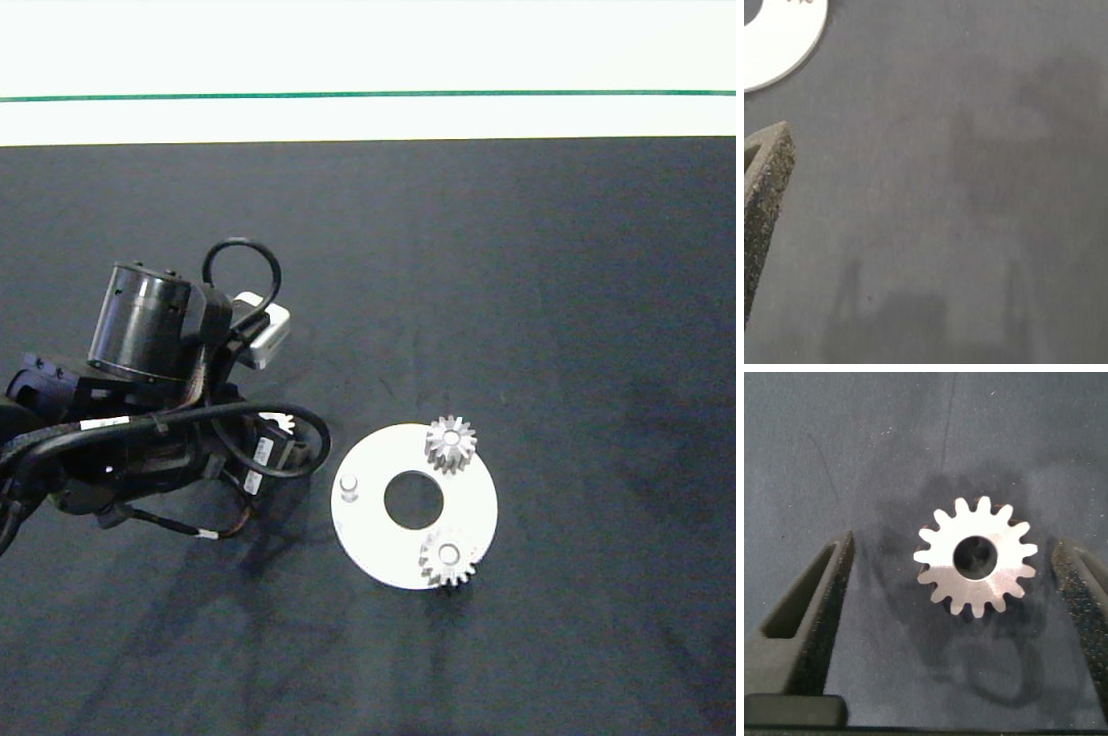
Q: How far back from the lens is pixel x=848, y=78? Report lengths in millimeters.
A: approximately 378 millimeters
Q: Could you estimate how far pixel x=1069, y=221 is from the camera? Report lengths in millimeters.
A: approximately 362 millimeters
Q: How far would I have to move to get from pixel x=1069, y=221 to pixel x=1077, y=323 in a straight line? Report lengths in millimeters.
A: approximately 67 millimeters
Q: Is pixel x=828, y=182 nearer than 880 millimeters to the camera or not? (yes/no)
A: yes
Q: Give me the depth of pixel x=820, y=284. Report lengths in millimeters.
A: approximately 354 millimeters
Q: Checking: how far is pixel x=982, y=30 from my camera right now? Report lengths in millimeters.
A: approximately 386 millimeters
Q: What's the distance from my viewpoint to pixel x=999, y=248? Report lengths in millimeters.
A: approximately 359 millimeters
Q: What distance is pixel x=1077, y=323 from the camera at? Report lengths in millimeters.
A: approximately 351 millimeters
